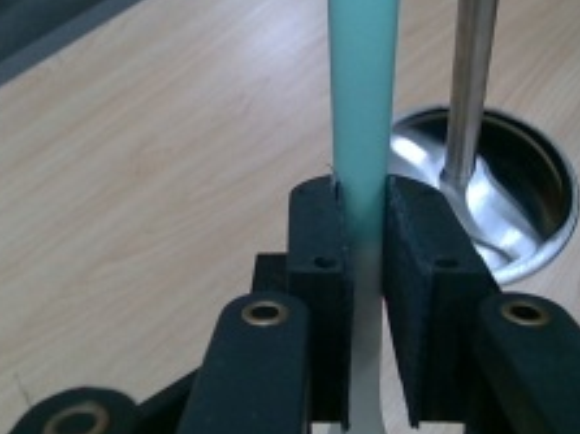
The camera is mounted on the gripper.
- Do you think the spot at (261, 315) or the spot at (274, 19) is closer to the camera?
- the spot at (261, 315)
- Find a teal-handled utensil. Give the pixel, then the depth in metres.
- (365, 24), 0.080m
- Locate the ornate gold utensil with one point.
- not in the image
